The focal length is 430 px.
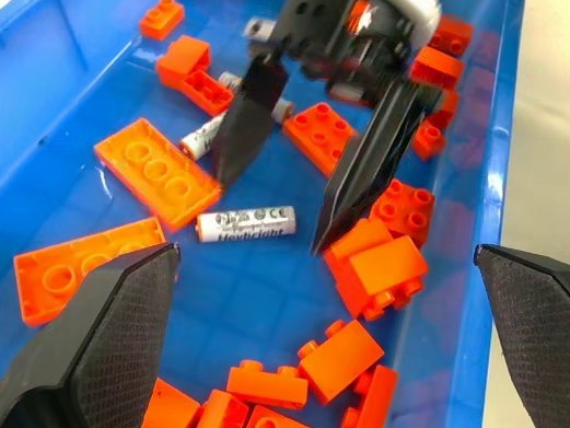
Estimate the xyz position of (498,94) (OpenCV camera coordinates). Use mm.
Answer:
(101, -57, 202)

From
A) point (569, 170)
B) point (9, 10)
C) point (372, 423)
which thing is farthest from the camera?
point (569, 170)

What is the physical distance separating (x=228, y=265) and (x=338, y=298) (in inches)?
2.10

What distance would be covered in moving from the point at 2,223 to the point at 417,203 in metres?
0.199

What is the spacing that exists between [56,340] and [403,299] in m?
0.146

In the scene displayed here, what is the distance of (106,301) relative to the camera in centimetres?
6.8

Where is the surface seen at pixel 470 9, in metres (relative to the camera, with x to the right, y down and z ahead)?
(0.131, -0.145, 0.303)

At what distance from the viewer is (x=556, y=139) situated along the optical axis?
0.920ft

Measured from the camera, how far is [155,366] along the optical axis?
0.083m

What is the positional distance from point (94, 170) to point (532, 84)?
29.7cm

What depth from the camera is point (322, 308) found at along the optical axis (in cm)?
19.3

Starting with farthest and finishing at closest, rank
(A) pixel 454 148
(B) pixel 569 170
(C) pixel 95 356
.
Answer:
(B) pixel 569 170 > (A) pixel 454 148 > (C) pixel 95 356

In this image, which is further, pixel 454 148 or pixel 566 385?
pixel 454 148

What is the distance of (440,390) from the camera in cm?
13.2

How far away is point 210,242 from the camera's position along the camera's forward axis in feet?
0.670

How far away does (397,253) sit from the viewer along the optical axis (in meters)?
0.179

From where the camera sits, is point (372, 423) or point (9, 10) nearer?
point (372, 423)

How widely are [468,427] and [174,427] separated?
0.321 feet

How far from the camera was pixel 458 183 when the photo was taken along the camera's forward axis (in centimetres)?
19.8

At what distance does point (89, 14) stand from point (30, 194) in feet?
0.335

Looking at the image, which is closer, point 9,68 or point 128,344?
point 128,344

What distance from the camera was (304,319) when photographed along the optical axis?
0.190 m

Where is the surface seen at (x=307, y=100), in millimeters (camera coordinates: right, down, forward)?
(14, -69, 262)
